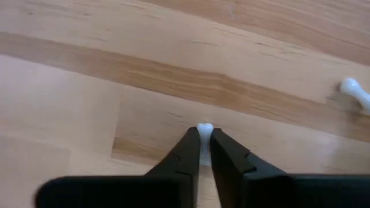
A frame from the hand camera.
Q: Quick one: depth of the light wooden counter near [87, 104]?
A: about 9.6 centimeters
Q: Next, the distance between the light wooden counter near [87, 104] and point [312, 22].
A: about 12.4 centimeters
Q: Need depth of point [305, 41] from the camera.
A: about 9.8 centimeters
